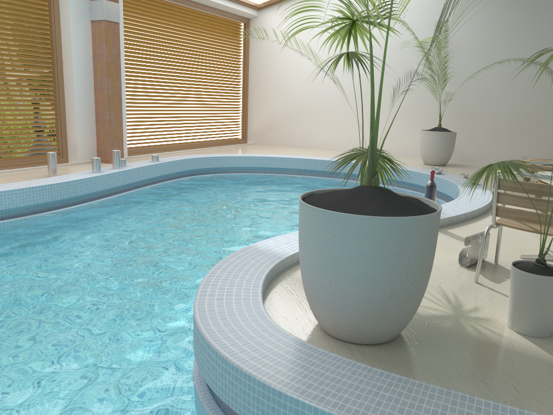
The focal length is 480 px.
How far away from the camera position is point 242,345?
202cm

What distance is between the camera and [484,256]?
3.48 m

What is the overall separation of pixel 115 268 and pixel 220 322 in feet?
6.23

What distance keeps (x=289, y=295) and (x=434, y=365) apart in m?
0.93

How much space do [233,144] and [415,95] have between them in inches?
172

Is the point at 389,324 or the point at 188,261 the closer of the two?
the point at 389,324

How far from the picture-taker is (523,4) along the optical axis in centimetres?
885

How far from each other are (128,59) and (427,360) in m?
8.21

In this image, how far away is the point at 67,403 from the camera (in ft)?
6.99

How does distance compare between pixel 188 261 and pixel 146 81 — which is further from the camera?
pixel 146 81

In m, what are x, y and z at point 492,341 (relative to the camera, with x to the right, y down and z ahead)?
(1.04, 0.64, 2.30)

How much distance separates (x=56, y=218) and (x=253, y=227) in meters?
2.18

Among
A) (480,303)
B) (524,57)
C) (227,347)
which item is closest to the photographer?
(227,347)

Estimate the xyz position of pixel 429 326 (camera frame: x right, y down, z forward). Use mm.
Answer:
(778, 605, 2433)

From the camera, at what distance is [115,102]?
25.2ft

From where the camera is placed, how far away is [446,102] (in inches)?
358

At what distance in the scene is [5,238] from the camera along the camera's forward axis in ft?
14.7

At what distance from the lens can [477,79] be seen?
9.44 meters

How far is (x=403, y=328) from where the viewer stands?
2.22 metres

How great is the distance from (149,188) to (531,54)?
7.34m

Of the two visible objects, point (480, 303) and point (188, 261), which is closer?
point (480, 303)

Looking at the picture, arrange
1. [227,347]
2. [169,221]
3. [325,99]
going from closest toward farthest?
[227,347] < [169,221] < [325,99]

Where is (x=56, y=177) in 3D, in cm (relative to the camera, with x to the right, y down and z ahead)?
(-268, -37, 586)
